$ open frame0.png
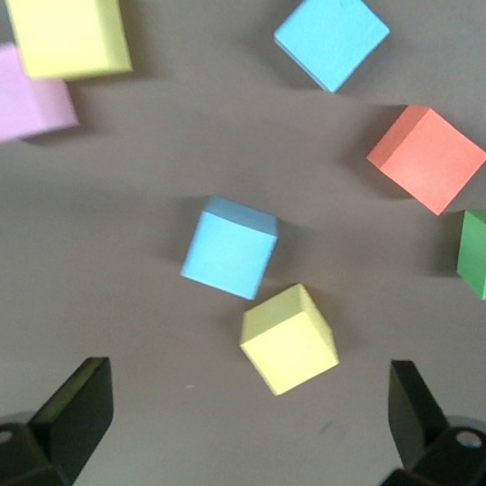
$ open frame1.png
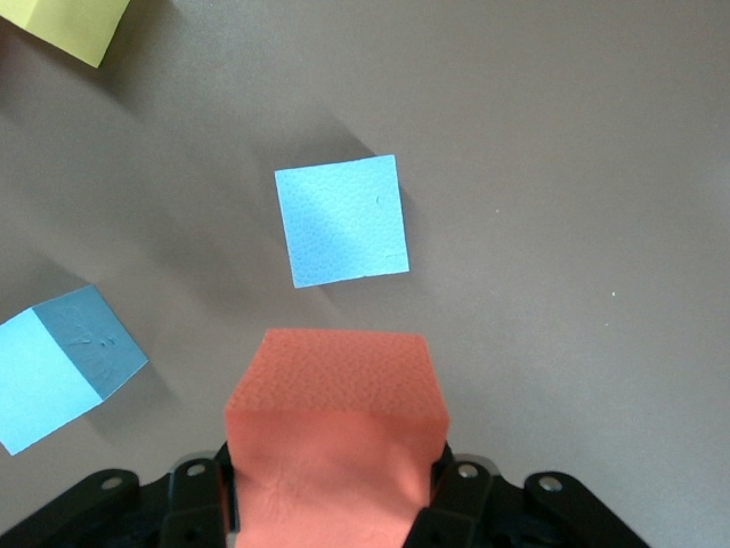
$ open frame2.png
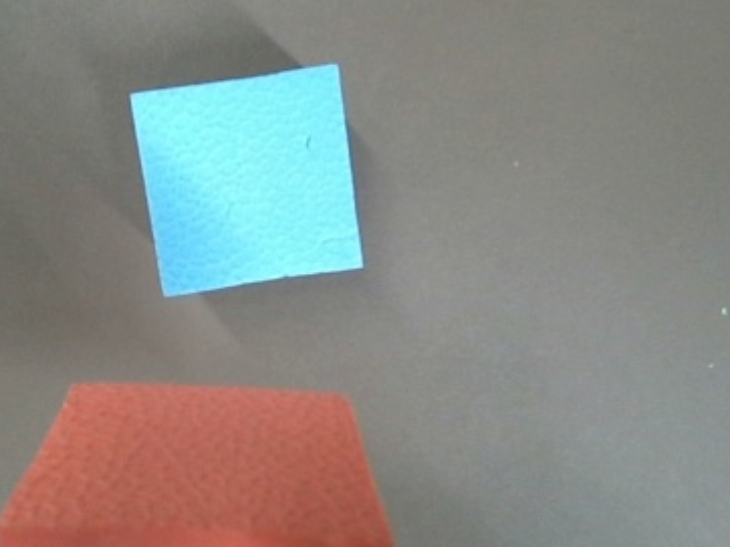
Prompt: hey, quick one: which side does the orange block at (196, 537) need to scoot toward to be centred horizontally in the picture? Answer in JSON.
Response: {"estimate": "right"}

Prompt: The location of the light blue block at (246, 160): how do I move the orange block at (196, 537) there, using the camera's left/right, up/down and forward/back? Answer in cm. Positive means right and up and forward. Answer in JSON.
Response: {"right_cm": 0.7, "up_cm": 7.4, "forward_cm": 10.8}

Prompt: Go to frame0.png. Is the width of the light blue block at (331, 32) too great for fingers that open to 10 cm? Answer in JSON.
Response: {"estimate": false}

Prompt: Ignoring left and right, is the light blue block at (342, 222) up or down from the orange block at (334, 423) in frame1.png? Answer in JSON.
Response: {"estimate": "up"}

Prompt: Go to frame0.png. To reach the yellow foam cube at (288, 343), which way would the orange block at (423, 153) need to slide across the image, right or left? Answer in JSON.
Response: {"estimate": "left"}

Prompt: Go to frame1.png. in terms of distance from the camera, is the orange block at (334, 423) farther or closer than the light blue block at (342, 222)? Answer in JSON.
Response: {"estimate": "closer"}

